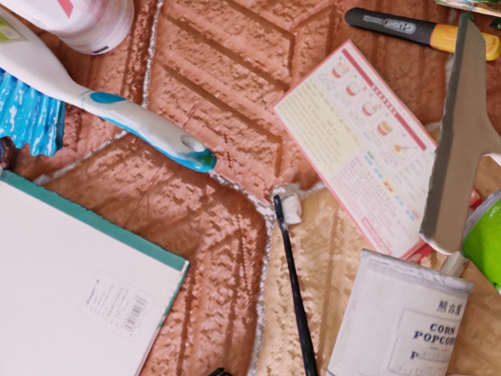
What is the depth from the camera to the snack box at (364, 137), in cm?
59.8
